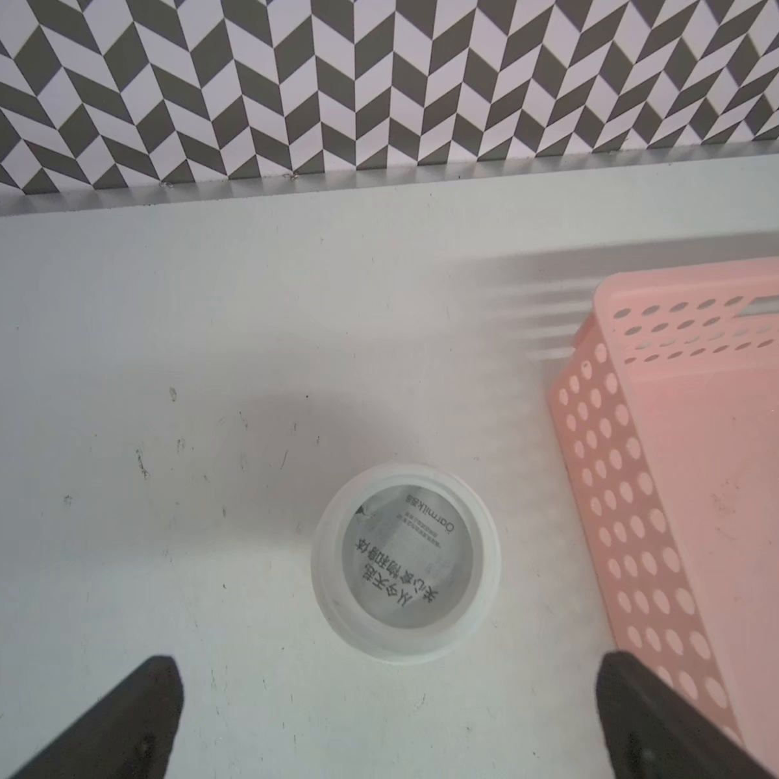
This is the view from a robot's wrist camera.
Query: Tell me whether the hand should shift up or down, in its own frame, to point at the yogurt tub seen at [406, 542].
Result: In the end effector's frame, the vertical direction toward the yogurt tub seen at [406, 542] is down.
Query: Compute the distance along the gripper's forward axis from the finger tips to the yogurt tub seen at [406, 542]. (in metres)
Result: Looks like 0.069 m.
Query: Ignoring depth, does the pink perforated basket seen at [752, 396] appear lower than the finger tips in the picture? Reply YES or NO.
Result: NO.
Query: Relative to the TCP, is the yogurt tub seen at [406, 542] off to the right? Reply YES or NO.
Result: YES
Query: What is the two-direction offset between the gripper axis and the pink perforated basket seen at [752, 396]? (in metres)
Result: Move the gripper 0.248 m right and 0.028 m down.
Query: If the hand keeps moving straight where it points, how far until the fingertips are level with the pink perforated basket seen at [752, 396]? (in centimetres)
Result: Still 19.2 cm.
